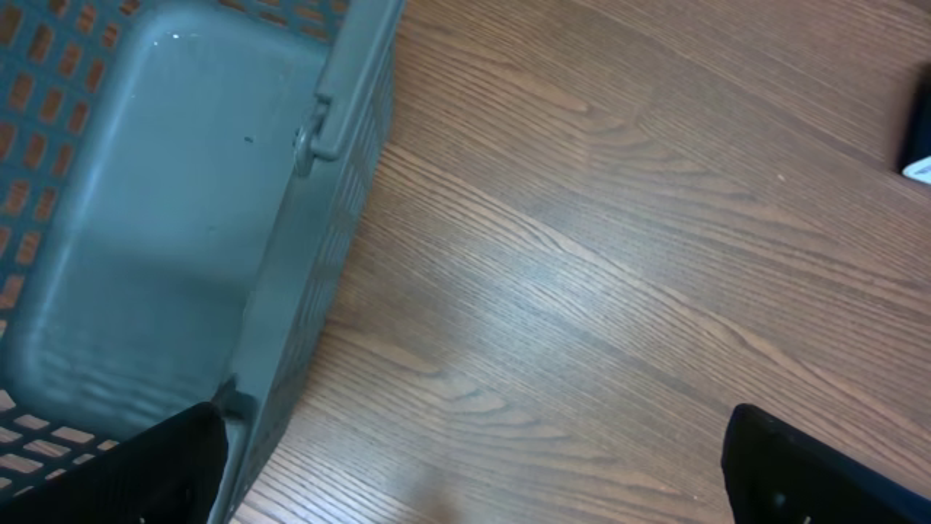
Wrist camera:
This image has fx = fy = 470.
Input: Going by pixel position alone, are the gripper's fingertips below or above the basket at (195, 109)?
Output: The gripper's fingertips appear below the basket at (195, 109) in the camera image.
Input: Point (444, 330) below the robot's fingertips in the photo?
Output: No.
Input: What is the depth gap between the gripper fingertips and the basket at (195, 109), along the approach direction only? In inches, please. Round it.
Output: For the fingertips to be even with the basket at (195, 109), the arm must advance 14 in.
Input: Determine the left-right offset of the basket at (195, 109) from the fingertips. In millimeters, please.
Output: The lateral offset of the basket at (195, 109) from the gripper fingertips is 240 mm to the left.
